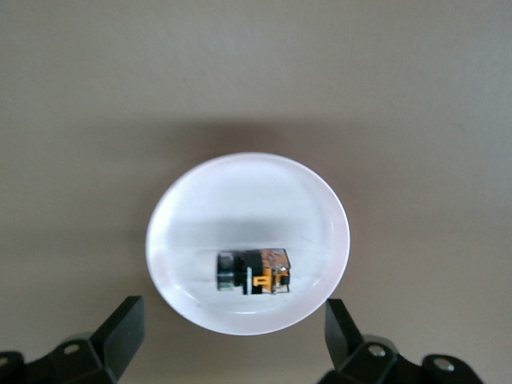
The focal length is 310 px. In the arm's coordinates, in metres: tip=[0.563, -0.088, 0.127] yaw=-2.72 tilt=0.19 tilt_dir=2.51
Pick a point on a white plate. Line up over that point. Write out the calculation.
White plate: pixel (241, 202)
Spot straight below the gripper: (231, 219)
Error right in the image ≈ 0.009 m
Error up in the image ≈ 0.018 m
Image right, in the arm's axes = (cos(yaw), sin(yaw)) = (cos(-2.72), sin(-2.72)) = (-0.912, -0.409)
Image up, in the arm's axes = (-sin(yaw), cos(yaw)) = (0.409, -0.912)
Move = error right · image right + error up · image up = 0.009 · (-0.912, -0.409) + 0.018 · (0.409, -0.912) = (-0.001, -0.020) m
Target = tip + move = (0.563, -0.088) + (-0.001, -0.020) = (0.562, -0.108) m
Distance to move = √((-0.001)² + (-0.020)²) = 0.02002 m
Lined up before moving (within 0.02 m)? 0.02002 ≥ 0.02, so no
